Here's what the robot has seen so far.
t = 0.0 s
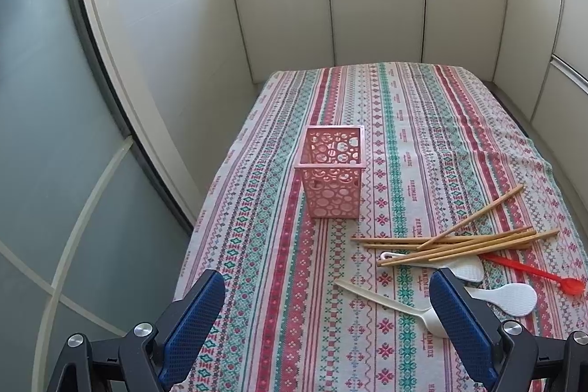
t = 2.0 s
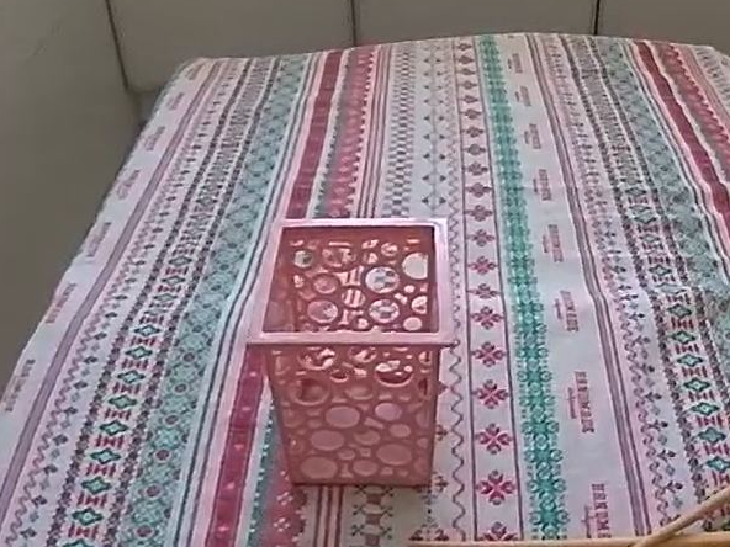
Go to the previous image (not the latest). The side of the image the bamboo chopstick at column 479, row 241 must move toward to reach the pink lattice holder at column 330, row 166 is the left.
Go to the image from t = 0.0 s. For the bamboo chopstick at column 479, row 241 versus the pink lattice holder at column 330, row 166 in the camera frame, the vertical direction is down.
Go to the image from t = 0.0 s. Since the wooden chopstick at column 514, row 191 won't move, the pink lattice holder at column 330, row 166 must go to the right in the image to meet it.
